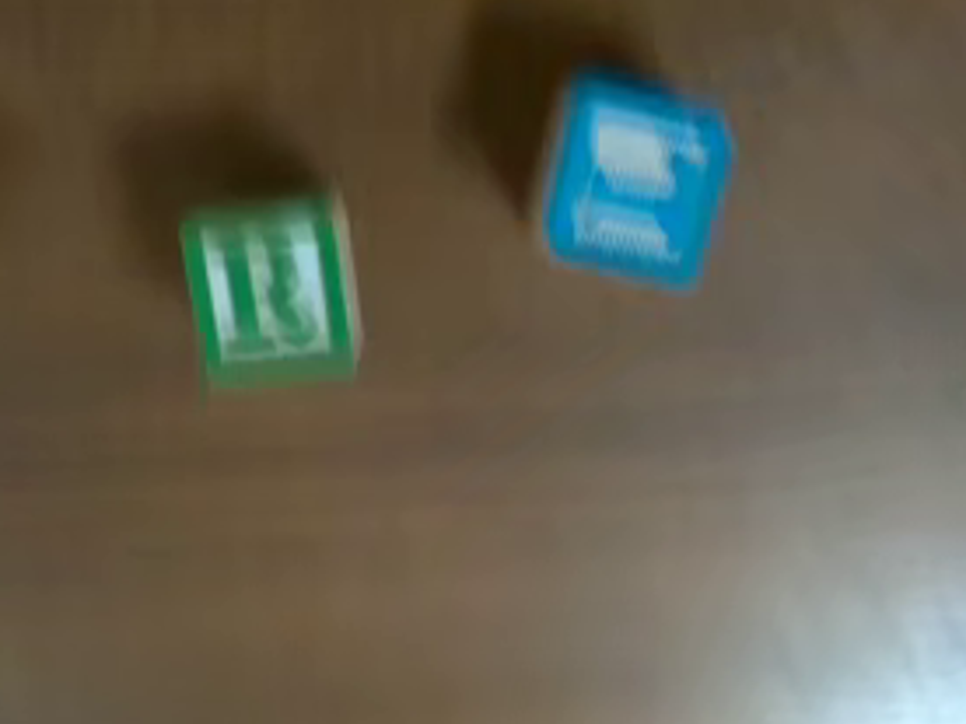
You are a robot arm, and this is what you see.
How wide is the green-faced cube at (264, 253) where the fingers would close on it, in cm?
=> 3.2
